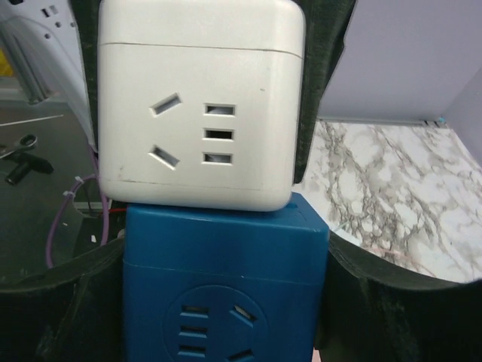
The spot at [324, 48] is 42.5 cm above the table.
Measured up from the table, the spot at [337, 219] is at 0.0 cm.
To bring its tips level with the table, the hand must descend 33.6 cm.
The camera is 46.7 cm above the table.
